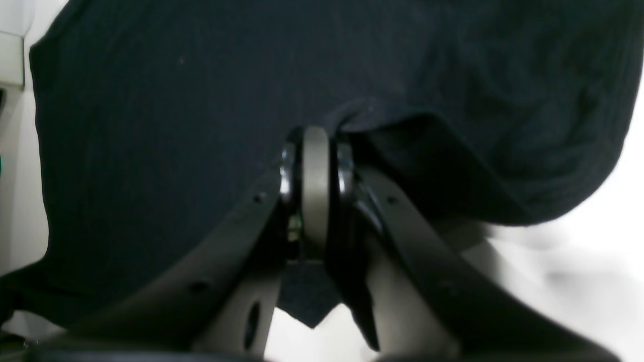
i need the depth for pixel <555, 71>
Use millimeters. 137 millimeters
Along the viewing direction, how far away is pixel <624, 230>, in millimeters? 137 millimeters
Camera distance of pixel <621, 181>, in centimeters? 13.6 centimeters
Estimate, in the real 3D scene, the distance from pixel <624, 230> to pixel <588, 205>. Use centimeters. 1.9 centimeters
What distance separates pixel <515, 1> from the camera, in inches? 6.1 inches
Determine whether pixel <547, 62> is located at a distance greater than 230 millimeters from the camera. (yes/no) no
